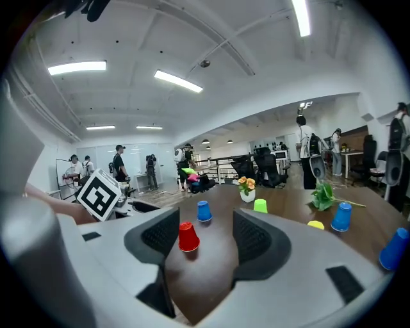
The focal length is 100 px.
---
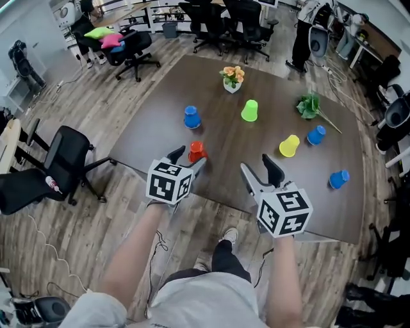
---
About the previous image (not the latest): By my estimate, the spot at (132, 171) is 4.06 meters from the camera.
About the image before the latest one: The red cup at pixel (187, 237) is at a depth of 0.25 meters.
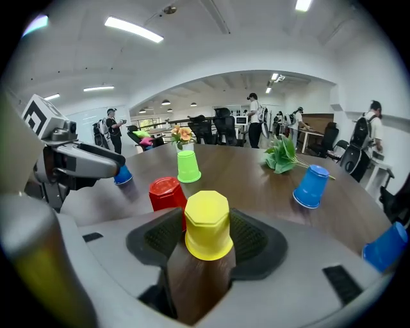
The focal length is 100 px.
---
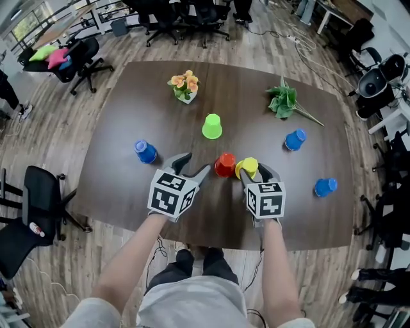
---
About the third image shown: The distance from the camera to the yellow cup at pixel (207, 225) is 0.08 meters.
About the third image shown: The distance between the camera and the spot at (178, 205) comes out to 0.13 meters.
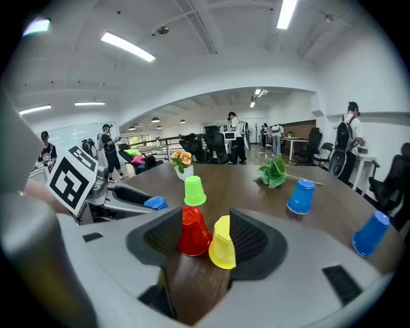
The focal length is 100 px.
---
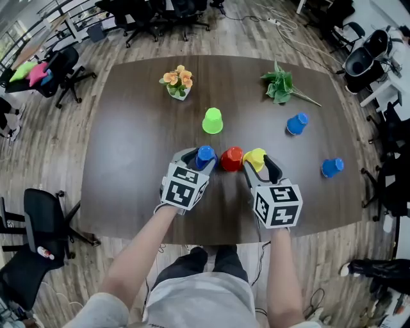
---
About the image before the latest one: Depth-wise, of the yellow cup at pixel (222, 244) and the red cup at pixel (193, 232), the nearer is the yellow cup.
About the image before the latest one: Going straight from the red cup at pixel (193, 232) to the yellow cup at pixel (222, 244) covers 0.05 meters.
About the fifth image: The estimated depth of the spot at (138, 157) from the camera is 1.69 meters.
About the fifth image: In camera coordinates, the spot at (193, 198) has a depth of 0.28 meters.
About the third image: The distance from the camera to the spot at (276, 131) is 4.40 meters.
